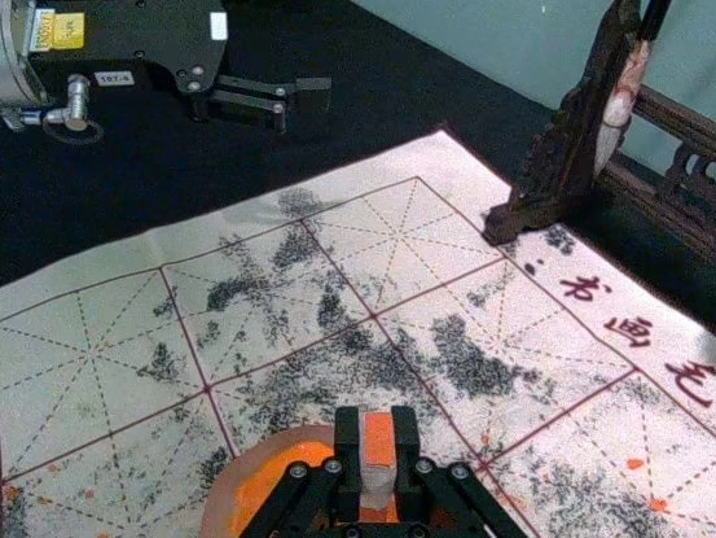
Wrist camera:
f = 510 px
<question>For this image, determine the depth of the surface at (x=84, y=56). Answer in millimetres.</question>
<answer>243 mm</answer>
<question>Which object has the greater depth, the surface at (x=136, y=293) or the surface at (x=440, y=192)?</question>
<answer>the surface at (x=440, y=192)</answer>
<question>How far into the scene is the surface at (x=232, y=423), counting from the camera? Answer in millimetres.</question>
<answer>247 mm</answer>
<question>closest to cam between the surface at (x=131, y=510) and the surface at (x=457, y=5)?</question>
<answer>the surface at (x=131, y=510)</answer>
